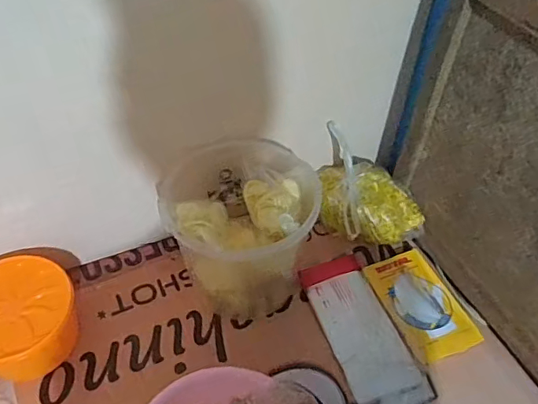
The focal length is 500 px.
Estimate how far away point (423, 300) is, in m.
0.890
